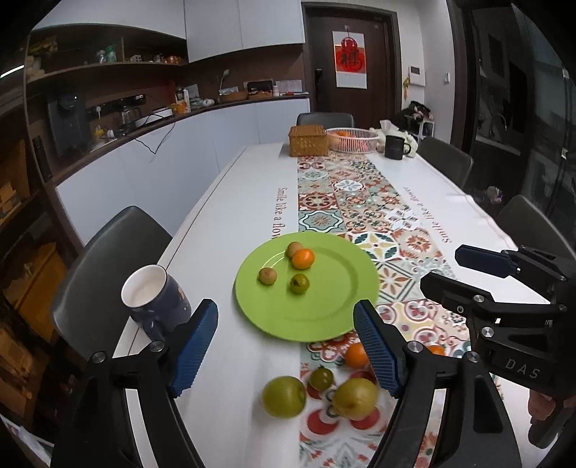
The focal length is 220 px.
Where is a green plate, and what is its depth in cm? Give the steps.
Location: (342, 275)
Endpoints: (234, 286), (378, 286)
Size in the image = 378 - 234 = 144 px
Actual size ~ 21.5 cm
Depth = focal length * actual size / size in the image = 220 * 21.5 / 144 = 32.8 cm
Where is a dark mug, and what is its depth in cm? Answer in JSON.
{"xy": [158, 306], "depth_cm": 23.9}
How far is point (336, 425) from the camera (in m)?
0.18
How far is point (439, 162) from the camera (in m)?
0.73
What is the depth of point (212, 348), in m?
0.27
